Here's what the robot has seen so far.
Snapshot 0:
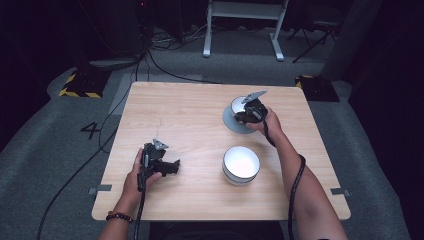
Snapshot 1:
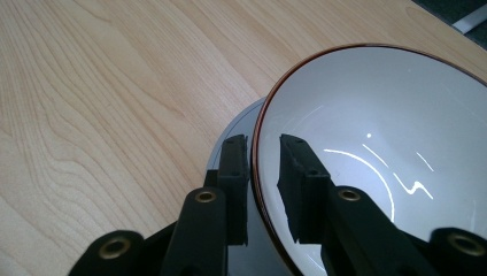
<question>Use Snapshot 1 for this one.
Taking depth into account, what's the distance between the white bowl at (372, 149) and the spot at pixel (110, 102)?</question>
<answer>Straight line: 0.183m.</answer>
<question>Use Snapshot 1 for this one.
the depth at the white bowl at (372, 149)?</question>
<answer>Depth: 0.164m.</answer>
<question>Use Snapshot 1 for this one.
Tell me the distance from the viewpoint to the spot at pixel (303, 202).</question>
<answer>Looks like 0.073m.</answer>
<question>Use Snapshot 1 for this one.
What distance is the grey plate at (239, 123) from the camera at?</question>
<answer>It's 0.170m away.</answer>
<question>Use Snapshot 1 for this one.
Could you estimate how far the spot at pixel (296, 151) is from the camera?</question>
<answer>I'd estimate 0.087m.</answer>
